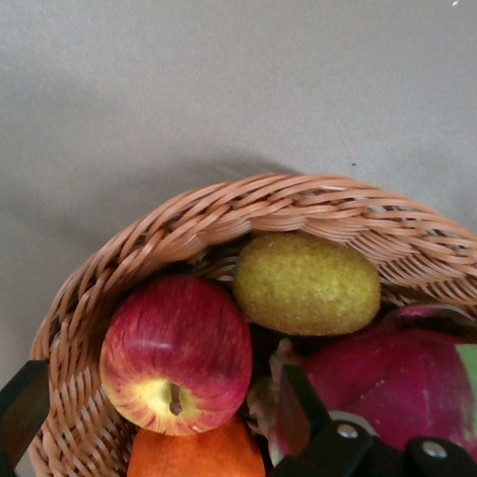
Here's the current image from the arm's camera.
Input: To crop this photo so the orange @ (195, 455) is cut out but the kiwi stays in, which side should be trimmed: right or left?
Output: left
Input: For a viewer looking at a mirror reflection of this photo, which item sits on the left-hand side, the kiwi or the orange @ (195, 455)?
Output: the kiwi
